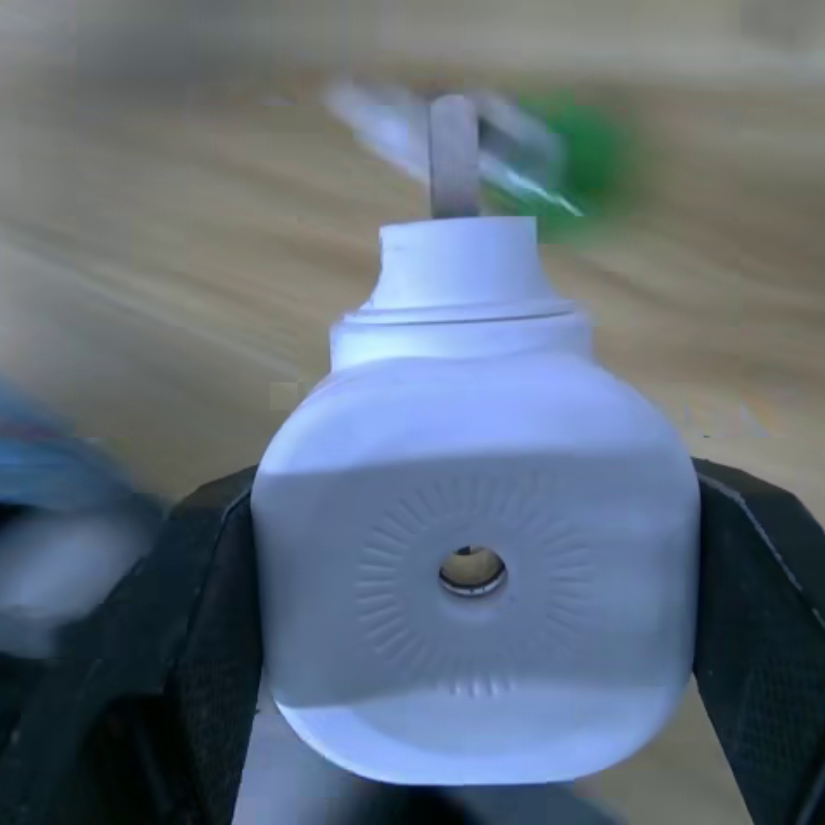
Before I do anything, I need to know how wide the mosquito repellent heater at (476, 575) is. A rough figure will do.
roughly 50mm
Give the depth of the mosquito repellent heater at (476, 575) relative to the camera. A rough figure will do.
roughly 86mm
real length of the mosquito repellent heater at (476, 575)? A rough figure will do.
roughly 86mm
